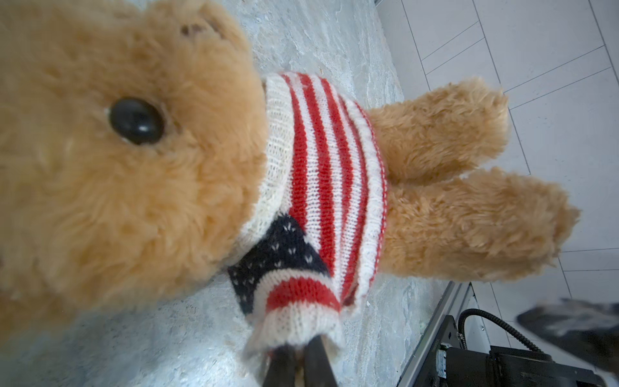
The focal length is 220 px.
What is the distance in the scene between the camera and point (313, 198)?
0.109 metres

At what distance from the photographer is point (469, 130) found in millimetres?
144

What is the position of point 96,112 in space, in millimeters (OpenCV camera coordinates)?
(-58, -25, 62)

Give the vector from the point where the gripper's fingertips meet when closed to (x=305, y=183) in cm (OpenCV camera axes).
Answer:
(0.4, -6.2, 1.5)

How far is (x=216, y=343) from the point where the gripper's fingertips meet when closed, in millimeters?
86

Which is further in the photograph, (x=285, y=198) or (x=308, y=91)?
(x=308, y=91)

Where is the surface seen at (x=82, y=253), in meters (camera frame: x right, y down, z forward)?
(-0.058, 0.012, 0.058)

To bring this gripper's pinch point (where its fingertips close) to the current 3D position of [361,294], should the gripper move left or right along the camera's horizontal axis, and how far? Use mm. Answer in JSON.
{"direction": "right", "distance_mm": 37}

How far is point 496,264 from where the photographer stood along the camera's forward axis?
0.124m

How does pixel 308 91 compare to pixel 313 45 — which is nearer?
pixel 308 91

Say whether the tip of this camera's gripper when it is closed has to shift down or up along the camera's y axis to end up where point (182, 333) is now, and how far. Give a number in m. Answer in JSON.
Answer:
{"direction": "down", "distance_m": 0.025}

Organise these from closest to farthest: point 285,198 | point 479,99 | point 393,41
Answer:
point 285,198, point 479,99, point 393,41

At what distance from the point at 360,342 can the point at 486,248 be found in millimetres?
177

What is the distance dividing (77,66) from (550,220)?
0.672 feet

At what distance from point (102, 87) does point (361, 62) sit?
0.458 meters

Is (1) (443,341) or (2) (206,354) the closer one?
(2) (206,354)

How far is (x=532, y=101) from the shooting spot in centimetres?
44.6

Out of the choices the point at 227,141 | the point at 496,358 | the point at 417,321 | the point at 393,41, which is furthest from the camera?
the point at 393,41

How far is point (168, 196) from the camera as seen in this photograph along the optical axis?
0.071m

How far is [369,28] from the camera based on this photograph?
1.625ft

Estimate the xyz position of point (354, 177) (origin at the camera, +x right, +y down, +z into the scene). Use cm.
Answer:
(3.2, -1.5, 12.4)

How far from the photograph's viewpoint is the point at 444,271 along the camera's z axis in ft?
0.453

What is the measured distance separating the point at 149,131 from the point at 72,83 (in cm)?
2.0

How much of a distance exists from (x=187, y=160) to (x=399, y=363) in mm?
346

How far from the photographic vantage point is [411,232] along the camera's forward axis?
0.138 metres

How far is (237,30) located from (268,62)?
0.595 ft

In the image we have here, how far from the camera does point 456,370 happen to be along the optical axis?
31.4cm
